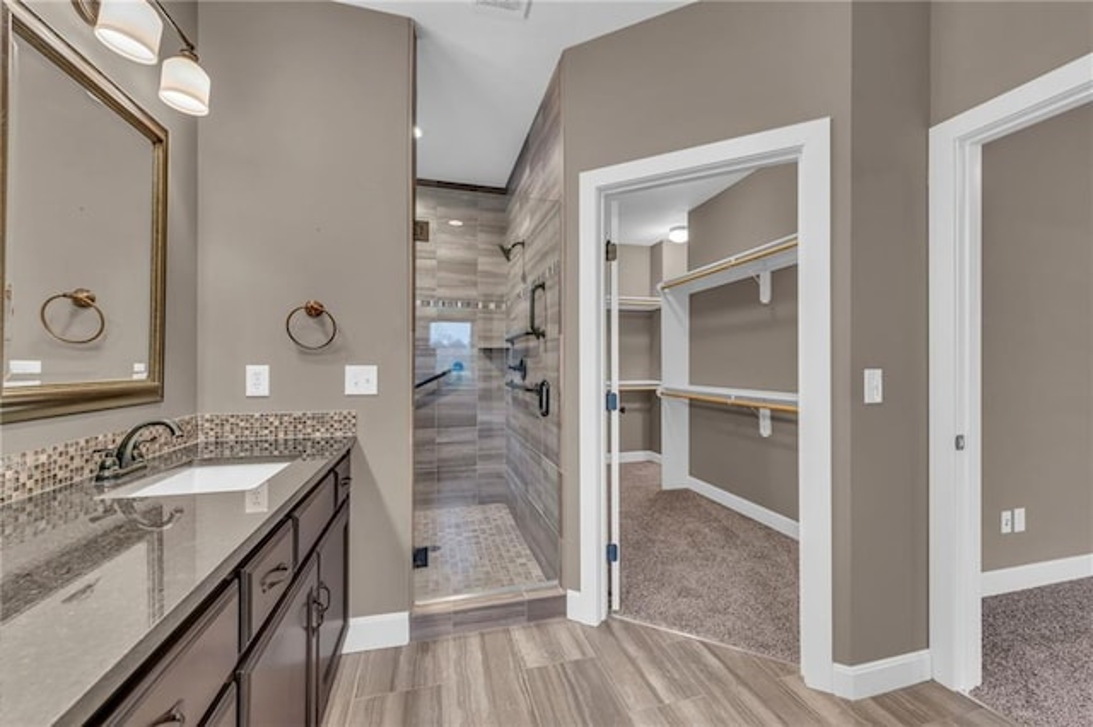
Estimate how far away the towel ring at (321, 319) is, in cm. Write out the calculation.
Edge pixels: (284, 326), (338, 326)
Real span ≈ 23.2 cm
Span in pixels = 338 − 284 = 54 px
Focal length ≈ 460 px
Distance = focal length × real span ÷ span in pixels = 460 × 23.2 ÷ 54 = 197.6 cm
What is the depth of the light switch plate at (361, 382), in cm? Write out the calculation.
Edge pixels: (344, 380), (378, 380)
Real span ≈ 15.1 cm
Span in pixels = 378 − 344 = 34 px
Distance = focal length × real span ÷ span in pixels = 460 × 15.1 ÷ 34 = 204.3 cm
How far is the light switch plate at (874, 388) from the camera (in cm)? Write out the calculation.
Edge pixels: (873, 368), (873, 404)
Real span ≈ 13.8 cm
Span in pixels = 404 − 368 = 36 px
Distance = focal length × real span ÷ span in pixels = 460 × 13.8 ÷ 36 = 176.3 cm
